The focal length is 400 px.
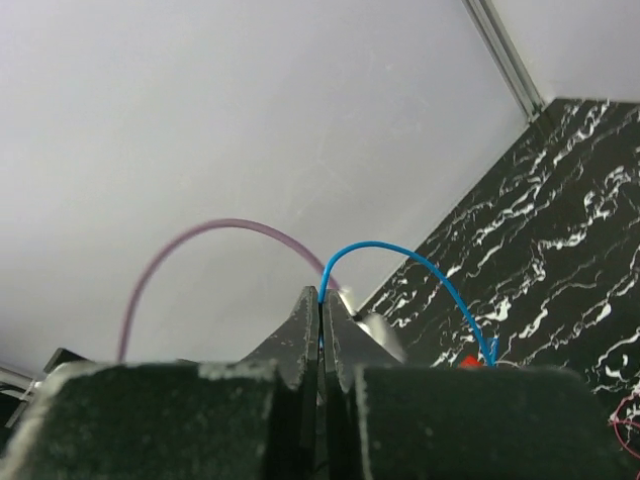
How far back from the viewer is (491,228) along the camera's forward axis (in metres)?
0.686

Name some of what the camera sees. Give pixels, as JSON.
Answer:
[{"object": "blue cable", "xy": [380, 245]}]

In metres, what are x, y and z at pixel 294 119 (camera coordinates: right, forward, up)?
(-0.043, 0.682, 0.206)

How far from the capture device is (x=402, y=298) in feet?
2.400

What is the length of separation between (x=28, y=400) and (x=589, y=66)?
1.096 m

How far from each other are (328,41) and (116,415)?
70.9 centimetres

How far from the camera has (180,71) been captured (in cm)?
60.1

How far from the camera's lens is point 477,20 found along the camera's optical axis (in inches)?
28.00

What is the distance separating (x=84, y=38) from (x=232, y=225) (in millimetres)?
346

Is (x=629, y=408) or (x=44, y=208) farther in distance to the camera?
(x=44, y=208)

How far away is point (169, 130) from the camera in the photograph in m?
0.626

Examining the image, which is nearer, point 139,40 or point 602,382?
point 602,382

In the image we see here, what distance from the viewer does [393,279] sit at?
0.779m

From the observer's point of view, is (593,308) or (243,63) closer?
(593,308)

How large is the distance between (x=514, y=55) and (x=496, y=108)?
101 millimetres

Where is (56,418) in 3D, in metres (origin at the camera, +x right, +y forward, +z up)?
(-0.021, 0.032, -0.014)

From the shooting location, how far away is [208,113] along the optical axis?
0.635m

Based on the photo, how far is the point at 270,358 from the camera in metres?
0.082
